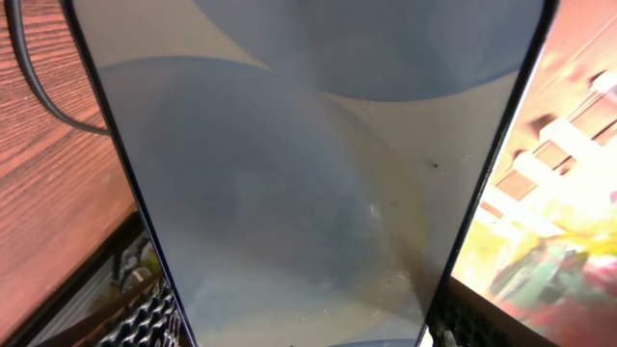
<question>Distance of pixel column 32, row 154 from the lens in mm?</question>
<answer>203</answer>
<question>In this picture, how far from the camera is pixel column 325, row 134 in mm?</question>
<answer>64</answer>
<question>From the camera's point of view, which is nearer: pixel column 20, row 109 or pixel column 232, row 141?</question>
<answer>pixel column 232, row 141</answer>
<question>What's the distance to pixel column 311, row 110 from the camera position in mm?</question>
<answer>61</answer>
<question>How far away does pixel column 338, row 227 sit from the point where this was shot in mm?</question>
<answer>76</answer>
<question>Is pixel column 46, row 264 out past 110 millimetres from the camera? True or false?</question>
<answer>True.</answer>
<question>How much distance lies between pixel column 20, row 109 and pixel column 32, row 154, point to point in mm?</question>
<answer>38</answer>
